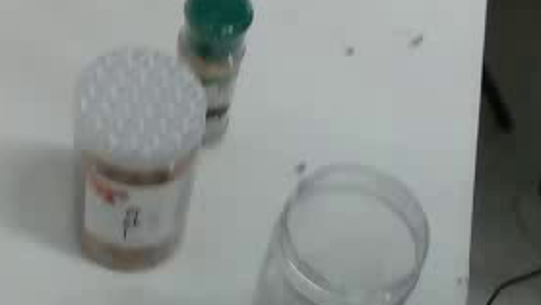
(1) Which side of centre, right or left, is the only one the white lid is absent from?
Solution: Right
(2) A curtain is lowered over the photo from its top edge. Which of the small green-capped spice bottle @ (218, 8) or the white lid gets covered first?
Solution: The small green-capped spice bottle
(3) Discarding the one that sits higher in the picture, which of the small green-capped spice bottle @ (218, 8) or the white lid is kept?
Solution: The white lid
